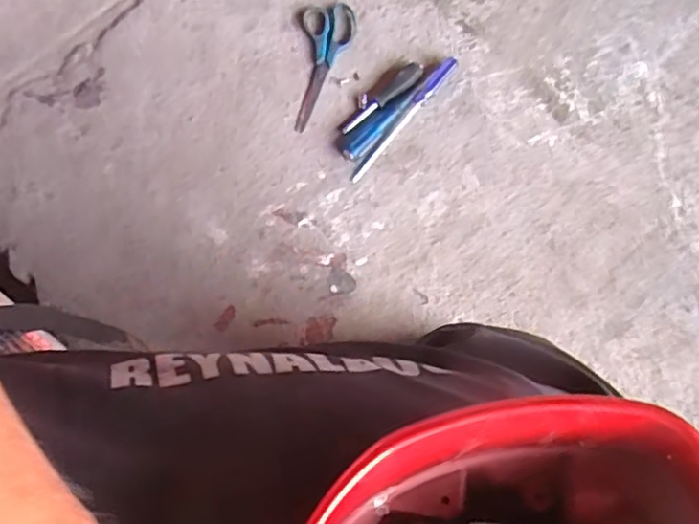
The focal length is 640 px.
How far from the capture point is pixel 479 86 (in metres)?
0.955

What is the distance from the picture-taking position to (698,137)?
3.057 ft

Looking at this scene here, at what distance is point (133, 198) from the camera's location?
92.1 centimetres

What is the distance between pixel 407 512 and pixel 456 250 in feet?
2.141

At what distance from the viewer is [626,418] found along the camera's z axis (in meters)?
0.229

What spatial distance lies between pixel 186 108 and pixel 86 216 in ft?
0.698

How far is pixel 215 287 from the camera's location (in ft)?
2.896

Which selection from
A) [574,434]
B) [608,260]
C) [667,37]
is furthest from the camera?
[667,37]

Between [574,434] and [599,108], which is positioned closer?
[574,434]

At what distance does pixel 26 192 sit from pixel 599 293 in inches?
32.35

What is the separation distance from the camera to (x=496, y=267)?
88.7 cm

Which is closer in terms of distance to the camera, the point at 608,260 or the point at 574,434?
the point at 574,434

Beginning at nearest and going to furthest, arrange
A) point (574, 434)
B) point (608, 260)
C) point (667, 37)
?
1. point (574, 434)
2. point (608, 260)
3. point (667, 37)

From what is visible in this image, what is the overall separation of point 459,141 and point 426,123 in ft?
0.177

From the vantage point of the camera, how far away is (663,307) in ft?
2.825

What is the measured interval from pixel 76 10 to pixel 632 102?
84.8 centimetres

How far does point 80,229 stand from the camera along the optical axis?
2.999 feet

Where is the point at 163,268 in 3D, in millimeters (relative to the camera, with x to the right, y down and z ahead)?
(-260, 9, 893)

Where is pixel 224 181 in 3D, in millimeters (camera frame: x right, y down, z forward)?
(-179, -116, 919)

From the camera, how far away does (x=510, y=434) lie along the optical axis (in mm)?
239

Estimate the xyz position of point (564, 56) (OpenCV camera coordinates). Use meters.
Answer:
(0.325, -0.311, 0.969)

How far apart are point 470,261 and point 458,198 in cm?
9.4
